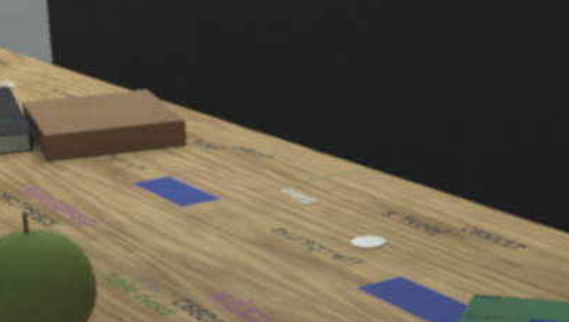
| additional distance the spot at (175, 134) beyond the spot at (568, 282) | 33.5 cm |
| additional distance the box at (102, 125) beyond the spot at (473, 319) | 40.1 cm |
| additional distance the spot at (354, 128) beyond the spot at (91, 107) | 34.1 cm |
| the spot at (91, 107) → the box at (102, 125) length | 7.7 cm |
